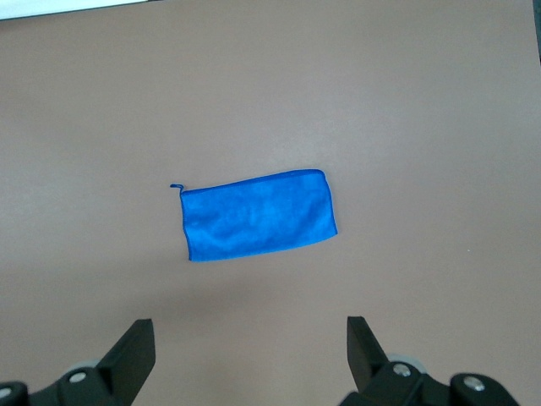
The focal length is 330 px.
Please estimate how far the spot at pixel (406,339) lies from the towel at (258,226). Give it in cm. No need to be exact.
Approx. 38cm.
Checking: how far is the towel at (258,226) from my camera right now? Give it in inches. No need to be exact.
Approx. 25in.
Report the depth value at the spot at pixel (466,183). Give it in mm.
Approx. 651mm.
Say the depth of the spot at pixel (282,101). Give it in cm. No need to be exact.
Approx. 64cm.
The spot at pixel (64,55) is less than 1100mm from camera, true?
Yes.
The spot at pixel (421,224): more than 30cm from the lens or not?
Yes.
